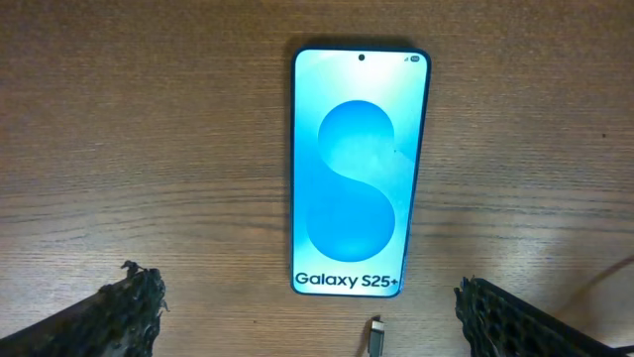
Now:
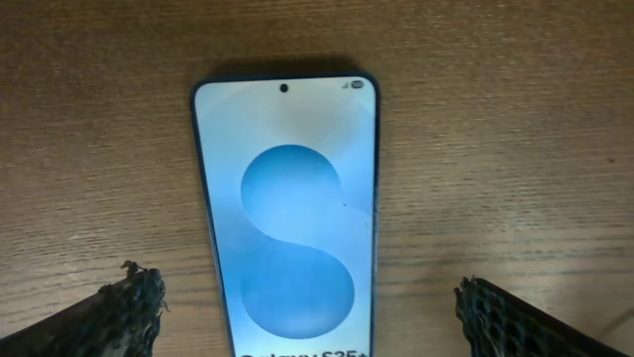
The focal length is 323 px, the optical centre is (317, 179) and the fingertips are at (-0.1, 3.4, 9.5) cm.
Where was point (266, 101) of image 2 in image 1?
[347, 66]
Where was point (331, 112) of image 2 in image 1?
[393, 78]
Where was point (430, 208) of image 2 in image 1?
[458, 163]
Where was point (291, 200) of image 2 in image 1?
[356, 145]
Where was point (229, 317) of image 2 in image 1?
[293, 239]
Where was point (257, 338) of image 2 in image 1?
[313, 258]
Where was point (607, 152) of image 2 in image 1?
[601, 128]
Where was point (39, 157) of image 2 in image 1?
[170, 97]
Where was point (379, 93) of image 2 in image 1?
[430, 67]
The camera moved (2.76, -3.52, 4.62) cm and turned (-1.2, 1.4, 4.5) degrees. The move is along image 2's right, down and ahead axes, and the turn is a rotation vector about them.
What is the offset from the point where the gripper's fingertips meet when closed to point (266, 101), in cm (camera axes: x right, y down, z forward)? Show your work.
Same point in image 1: (347, 66)
Lens distortion: small
With the camera's turn undone = (347, 66) rotated by (1.2, -1.4, -4.5) degrees = (330, 57)
Disparity in x = 330 - 266 = 64 px
Pixels from centre = 330 - 317 = 13 px
Depth = (focal length * move right - pixels from centre * move ahead) / disparity = (323 * 2.76 - 13 * 4.62) / 64 = (891.48 - 60.06) / 64 = 831.42 / 64 = 13.0 cm
Right of the camera = (x - centre x) * depth / focal length = (266 - 317) * 13.0 / 323 = -2.1 cm
Down from the camera = (y - centre y) * depth / focal length = (101 - 179) * 13.0 / 323 = -3.1 cm
Offset = (right, down, depth) - fingertips = (-2.1, -3.1, 13.0) - (-0.1, 3.4, 9.5) = (-2.0, -6.5, 3.5) cm
Between the fingers? no
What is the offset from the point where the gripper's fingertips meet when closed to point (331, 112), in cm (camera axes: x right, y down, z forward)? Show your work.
Same point in image 1: (393, 78)
Lens distortion: small
With the camera's turn undone = (393, 78) rotated by (1.2, -1.4, -4.5) degrees = (377, 66)
Disparity in x = 377 - 331 = 46 px
Pixels from centre = 377 - 317 = 60 px
Depth = (focal length * move right - pixels from centre * move ahead) / disparity = (323 * 2.76 - 60 * 4.62) / 46 = (891.48 - 277.2) / 46 = 614.28 / 46 = 13.4 cm
Right of the camera = (x - centre x) * depth / focal length = (331 - 317) * 13.4 / 323 = 0.6 cm
Down from the camera = (y - centre y) * depth / focal length = (112 - 179) * 13.4 / 323 = -2.8 cm
Offset = (right, down, depth) - fingertips = (0.6, -2.8, 13.4) - (-0.1, 3.4, 9.5) = (0.7, -6.2, 3.9) cm
Between the fingers? no
